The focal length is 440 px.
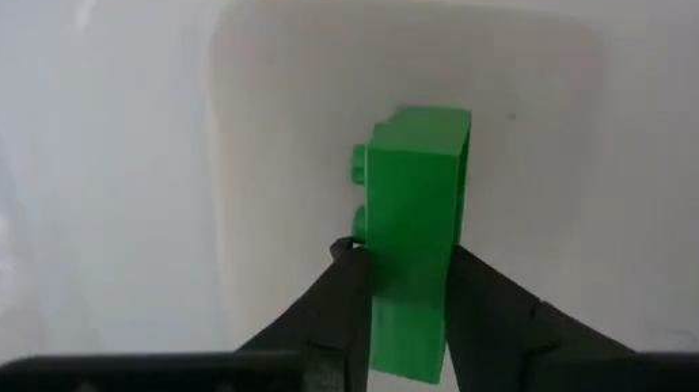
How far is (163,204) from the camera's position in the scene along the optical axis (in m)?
0.129

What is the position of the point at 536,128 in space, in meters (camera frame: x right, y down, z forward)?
(0.054, -0.019, 0.123)

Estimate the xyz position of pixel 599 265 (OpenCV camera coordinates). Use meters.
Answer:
(0.086, 0.024, 0.147)

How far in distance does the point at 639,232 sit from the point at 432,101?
3.43 inches

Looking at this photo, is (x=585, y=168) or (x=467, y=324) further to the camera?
(x=585, y=168)

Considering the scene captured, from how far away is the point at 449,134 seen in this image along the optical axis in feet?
0.324

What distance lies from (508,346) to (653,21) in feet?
0.327

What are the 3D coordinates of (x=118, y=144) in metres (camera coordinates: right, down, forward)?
(-0.062, -0.014, 0.121)

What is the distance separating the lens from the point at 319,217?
0.438ft

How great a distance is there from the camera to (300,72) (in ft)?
0.372

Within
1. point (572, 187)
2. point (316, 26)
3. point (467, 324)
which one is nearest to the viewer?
point (467, 324)

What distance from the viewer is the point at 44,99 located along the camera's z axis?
114mm

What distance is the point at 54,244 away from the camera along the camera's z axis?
13.4 centimetres

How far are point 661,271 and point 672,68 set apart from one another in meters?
0.074

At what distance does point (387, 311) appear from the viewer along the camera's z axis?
105 mm

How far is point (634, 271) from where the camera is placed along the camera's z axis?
15.0 cm

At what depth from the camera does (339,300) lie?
75 millimetres

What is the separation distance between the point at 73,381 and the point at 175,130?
93 mm

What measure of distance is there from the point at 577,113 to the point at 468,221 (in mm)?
45

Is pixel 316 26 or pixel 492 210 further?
pixel 492 210

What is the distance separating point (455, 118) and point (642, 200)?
76 mm

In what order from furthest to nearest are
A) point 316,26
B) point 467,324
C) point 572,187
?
point 572,187 > point 316,26 > point 467,324

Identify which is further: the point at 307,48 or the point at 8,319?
the point at 8,319
